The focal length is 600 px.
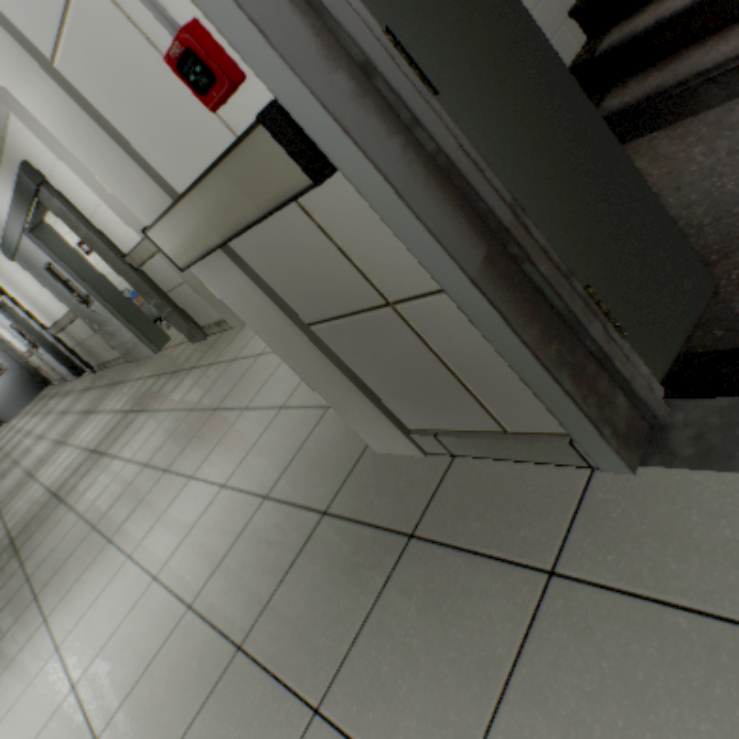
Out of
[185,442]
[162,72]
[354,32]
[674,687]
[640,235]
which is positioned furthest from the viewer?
[185,442]

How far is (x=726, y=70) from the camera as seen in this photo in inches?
87.6

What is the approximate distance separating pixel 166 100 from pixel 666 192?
1.77m

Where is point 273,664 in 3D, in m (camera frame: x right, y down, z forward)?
(-0.29, 0.85, 1.88)

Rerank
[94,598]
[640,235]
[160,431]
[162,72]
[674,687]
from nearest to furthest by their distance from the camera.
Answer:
[674,687]
[162,72]
[640,235]
[94,598]
[160,431]

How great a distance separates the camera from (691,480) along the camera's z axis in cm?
136

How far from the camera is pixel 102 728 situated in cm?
229

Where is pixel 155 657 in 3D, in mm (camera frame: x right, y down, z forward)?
(-812, 1059, 2380)

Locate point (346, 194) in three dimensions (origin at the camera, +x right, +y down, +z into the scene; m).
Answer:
(-0.05, -0.38, 1.24)

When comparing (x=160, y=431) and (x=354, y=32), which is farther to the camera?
(x=160, y=431)

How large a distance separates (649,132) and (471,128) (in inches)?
67.8

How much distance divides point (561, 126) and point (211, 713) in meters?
1.92

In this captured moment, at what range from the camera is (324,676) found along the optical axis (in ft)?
5.62

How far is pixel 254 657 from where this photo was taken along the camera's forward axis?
1.97 meters

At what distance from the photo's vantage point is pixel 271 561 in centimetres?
228

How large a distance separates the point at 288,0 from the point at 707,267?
4.58ft

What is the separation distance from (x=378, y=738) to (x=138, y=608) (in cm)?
169

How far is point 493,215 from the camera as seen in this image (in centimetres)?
123

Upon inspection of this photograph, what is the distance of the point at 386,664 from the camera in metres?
1.59

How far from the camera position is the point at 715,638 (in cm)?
114

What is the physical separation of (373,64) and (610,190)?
718 mm

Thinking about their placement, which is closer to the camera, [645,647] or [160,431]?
[645,647]

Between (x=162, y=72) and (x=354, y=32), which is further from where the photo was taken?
(x=162, y=72)
